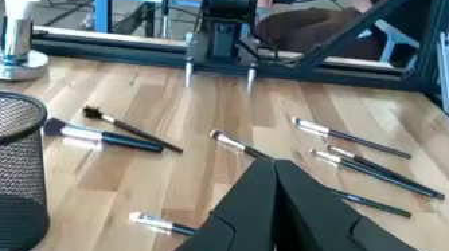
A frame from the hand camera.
**In the camera image, is it false that the makeup brush at pixel column 55, row 128 isn't on the dark-handled brush at pixel column 390, row 176's left?**
Yes

**In a mirror-image copy of the picture, is the dark-handled brush at pixel column 390, row 176 farther left than the makeup brush at pixel column 55, row 128?**
Yes

